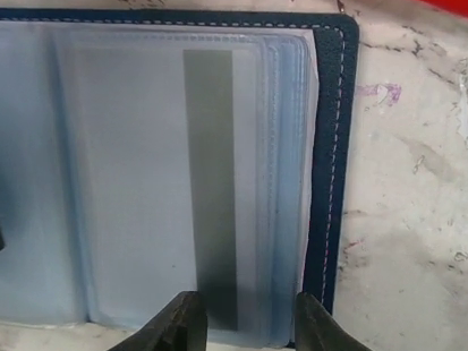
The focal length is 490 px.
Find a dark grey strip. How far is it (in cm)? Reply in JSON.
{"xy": [211, 170], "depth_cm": 14.2}
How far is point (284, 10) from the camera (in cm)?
12.8
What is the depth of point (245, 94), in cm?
13.3
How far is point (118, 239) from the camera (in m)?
0.156
